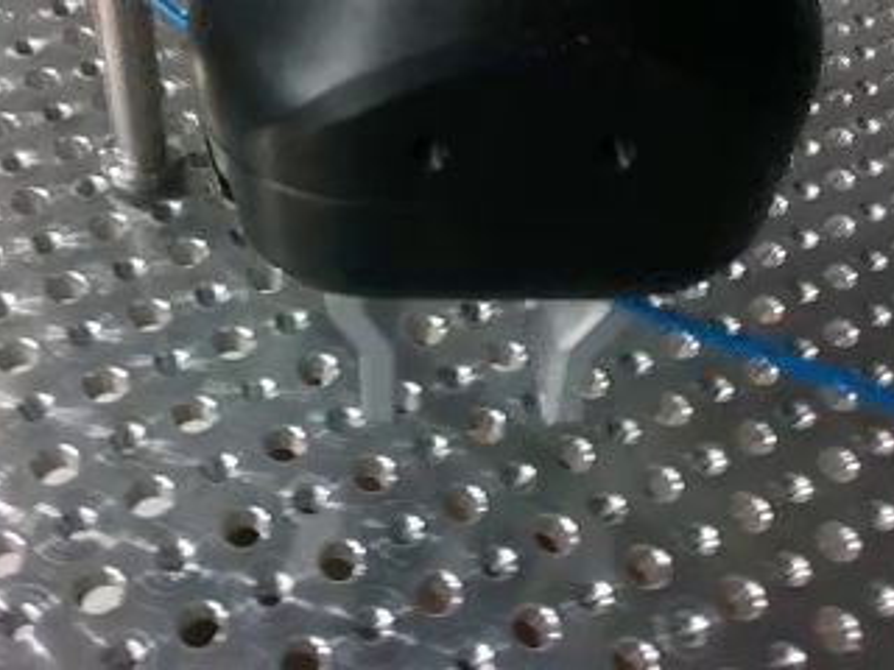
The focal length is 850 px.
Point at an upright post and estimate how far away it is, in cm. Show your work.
Location: (132, 96)
Endpoints: (108, 100), (161, 94)
Apparent span = sqrt((161 - 108)^2 + (100 - 94)^2) = 53 px
True span ≈ 1.2 cm
Distance = focal length * true span / apparent span = 850 * 1.2 / 53 = 19.2 cm
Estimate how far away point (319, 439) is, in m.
0.182
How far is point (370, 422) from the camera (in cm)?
18.6
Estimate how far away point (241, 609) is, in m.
0.161
